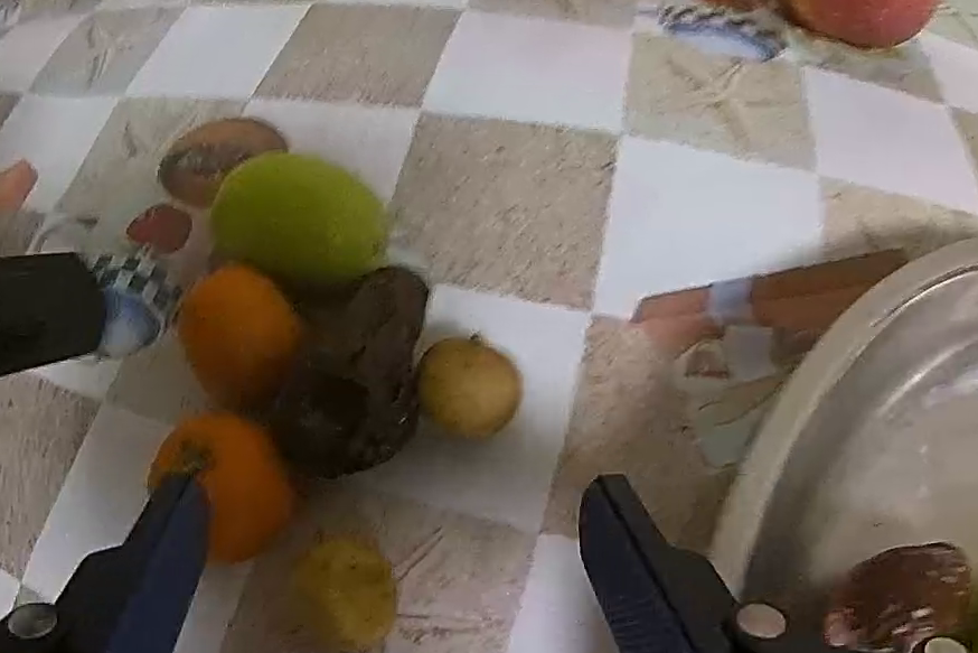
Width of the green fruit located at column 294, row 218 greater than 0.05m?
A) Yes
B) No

B

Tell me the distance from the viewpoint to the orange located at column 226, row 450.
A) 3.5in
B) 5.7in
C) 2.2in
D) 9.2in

B

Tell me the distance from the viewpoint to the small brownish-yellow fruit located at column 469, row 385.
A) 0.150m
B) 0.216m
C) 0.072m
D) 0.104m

A

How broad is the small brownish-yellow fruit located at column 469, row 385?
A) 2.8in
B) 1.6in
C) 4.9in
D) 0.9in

D

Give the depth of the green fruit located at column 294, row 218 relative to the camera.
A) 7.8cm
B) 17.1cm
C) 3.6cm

B

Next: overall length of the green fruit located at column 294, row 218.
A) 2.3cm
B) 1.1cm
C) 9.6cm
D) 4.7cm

D

